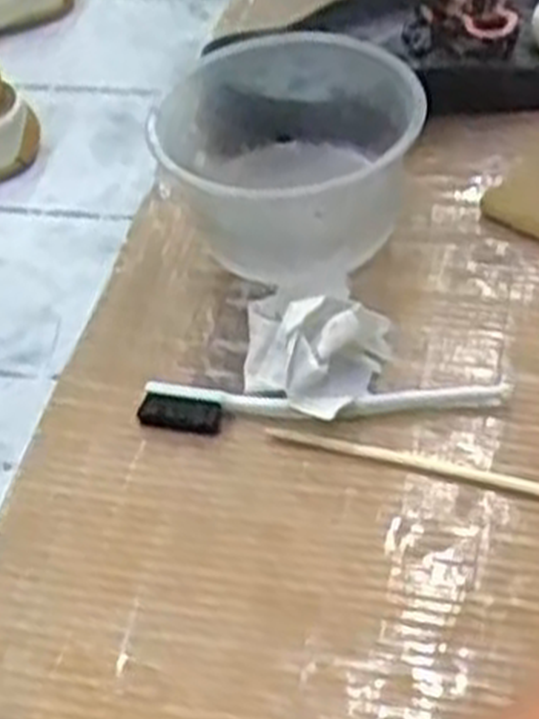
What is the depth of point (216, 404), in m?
0.541
